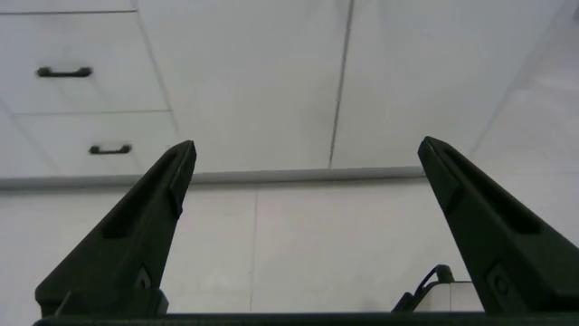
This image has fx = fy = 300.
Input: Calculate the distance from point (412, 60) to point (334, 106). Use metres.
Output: 0.183
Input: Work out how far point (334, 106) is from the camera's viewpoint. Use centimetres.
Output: 67.0
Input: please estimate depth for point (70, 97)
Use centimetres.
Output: 65.3
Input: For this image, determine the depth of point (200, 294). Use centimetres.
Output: 70.1
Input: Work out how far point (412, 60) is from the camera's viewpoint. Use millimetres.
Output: 595
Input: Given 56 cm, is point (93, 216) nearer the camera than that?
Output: No.
